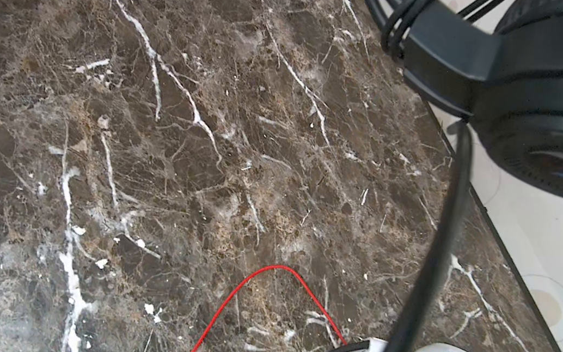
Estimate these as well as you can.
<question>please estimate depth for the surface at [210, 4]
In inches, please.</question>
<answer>Roughly 21.7 inches</answer>
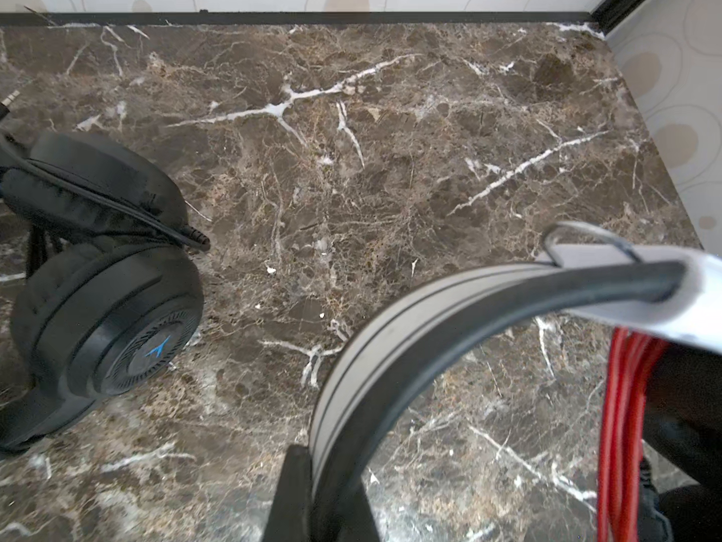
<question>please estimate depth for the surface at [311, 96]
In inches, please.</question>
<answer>Roughly 13.3 inches</answer>
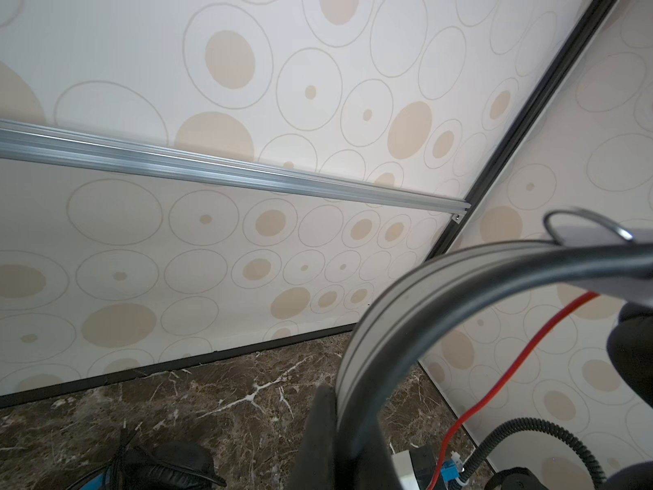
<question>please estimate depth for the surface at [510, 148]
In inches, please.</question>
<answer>Roughly 25.9 inches</answer>
